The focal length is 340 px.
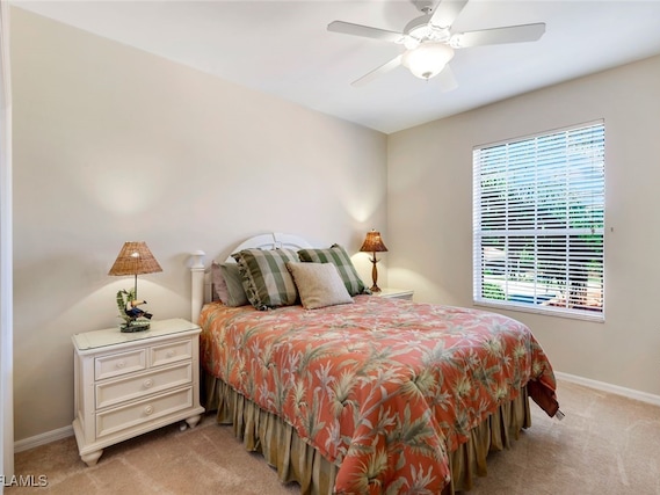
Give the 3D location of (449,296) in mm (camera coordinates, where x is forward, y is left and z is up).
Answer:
(3813, -1372, -557)

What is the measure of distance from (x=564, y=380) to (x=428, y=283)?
5.20 ft

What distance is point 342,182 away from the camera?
3.97 metres

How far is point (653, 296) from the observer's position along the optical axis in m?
2.55

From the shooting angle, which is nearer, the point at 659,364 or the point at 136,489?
the point at 136,489

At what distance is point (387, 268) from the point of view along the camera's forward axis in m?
4.48

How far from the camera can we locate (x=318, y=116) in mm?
3714

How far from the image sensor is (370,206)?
429 cm

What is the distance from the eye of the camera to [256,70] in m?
2.82

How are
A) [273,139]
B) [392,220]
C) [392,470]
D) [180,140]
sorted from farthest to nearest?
[392,220] > [273,139] > [180,140] > [392,470]

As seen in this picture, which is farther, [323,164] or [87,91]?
[323,164]

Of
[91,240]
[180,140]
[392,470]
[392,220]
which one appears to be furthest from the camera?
[392,220]

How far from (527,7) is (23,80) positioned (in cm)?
310

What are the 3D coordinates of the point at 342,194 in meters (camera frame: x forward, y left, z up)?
(3.97, -0.16, 0.63)

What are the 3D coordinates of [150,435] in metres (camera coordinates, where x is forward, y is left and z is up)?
(2.22, 1.17, -1.22)

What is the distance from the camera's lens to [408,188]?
4.23m

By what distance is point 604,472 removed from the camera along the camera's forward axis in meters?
1.77

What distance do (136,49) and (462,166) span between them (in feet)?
10.5

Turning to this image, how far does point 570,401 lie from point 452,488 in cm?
173

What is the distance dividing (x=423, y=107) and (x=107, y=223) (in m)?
3.11

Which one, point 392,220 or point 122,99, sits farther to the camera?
point 392,220

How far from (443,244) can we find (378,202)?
1016mm

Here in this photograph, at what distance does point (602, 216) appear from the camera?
110 inches
